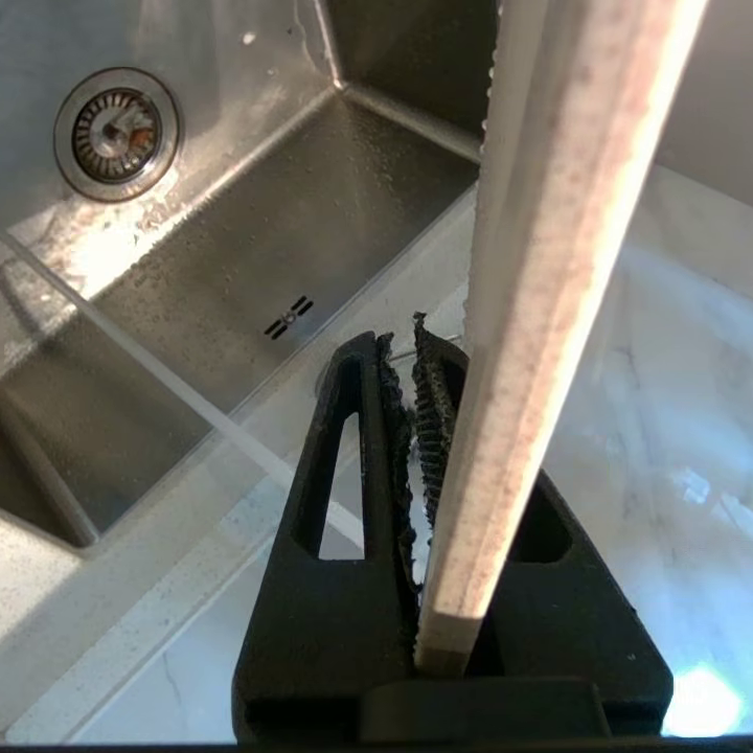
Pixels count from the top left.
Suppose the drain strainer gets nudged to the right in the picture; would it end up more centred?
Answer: yes
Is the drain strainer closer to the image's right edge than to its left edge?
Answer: no
